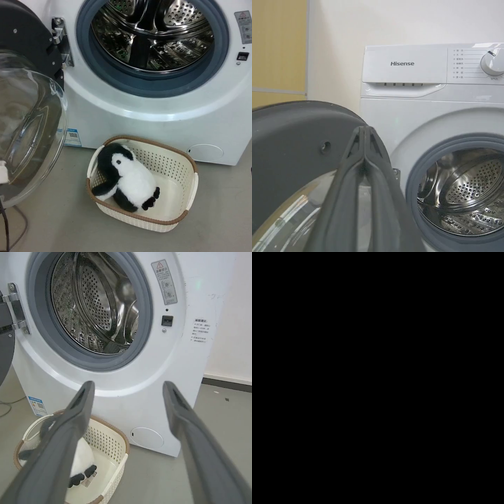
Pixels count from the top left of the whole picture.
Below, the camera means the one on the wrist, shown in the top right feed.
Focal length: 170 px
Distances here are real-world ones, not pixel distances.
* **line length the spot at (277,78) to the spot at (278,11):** 30.2 centimeters
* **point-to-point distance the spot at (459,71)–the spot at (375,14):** 66.8 centimeters
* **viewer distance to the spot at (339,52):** 89.4 centimeters
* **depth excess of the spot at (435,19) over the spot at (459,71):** 42.9 centimeters
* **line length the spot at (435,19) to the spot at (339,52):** 49.9 centimeters
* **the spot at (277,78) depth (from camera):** 77.8 centimeters
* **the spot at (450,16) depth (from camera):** 79.6 centimeters
